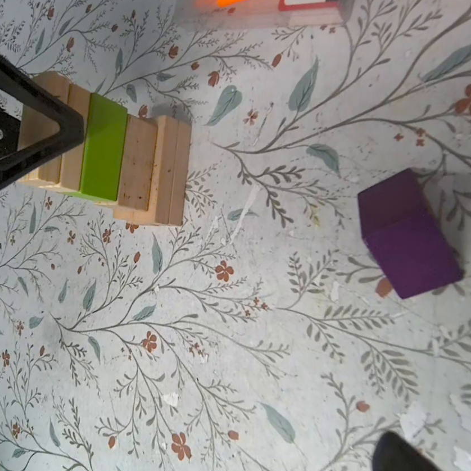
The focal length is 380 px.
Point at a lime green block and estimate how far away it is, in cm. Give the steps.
Position in the image: (105, 140)
Endpoints: (97, 200), (110, 100)
Size in the image = √((110 − 97)² + (200 − 100)²) = 101 px
Physical size ≈ 6.1 cm
Distance = focal length × physical size ÷ size in the image = 380 × 6.1 ÷ 101 = 23.0 cm
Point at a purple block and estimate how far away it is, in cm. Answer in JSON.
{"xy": [401, 232], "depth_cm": 17.2}
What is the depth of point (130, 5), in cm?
36.6
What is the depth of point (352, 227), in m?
0.21
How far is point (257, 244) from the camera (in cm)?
25.0
